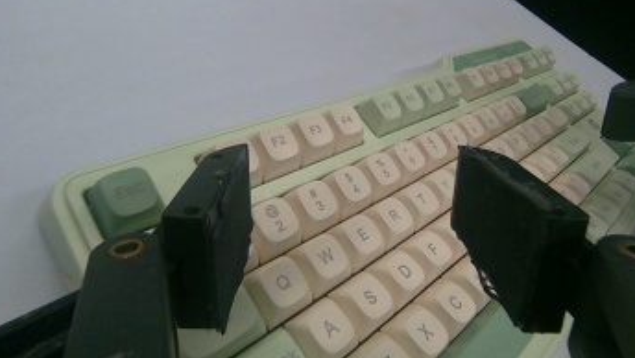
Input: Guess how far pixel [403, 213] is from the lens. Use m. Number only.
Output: 0.161
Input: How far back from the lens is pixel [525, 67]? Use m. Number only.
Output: 0.289
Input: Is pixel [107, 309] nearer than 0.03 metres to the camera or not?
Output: No
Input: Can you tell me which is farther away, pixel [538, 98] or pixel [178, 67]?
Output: pixel [538, 98]
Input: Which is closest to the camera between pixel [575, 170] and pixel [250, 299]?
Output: pixel [250, 299]
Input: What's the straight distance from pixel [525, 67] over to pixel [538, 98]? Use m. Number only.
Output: 0.036
